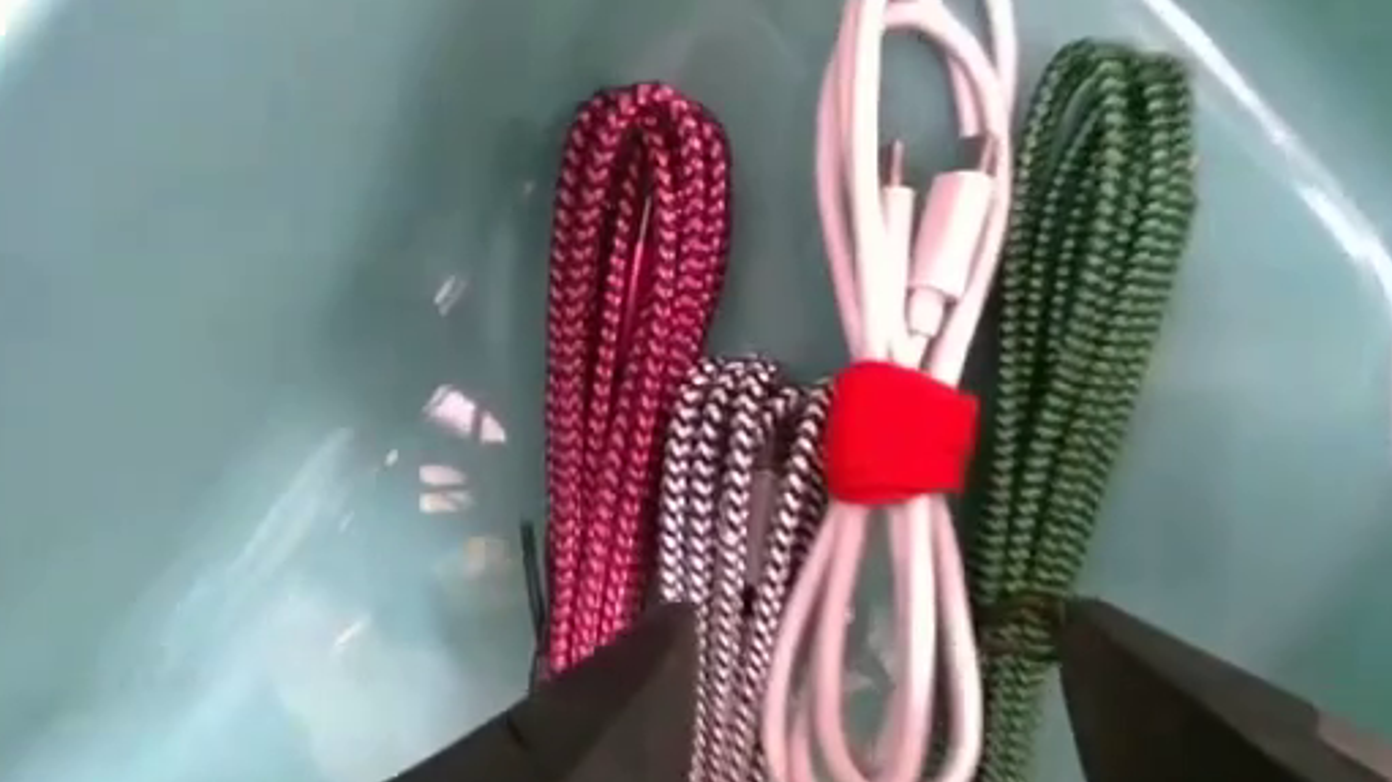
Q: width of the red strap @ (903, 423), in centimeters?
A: 1.9 cm
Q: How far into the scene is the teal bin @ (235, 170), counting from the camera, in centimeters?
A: 12.1 cm
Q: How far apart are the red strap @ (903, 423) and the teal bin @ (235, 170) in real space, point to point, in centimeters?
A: 9.8 cm
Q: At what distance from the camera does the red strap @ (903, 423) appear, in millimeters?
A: 114 mm
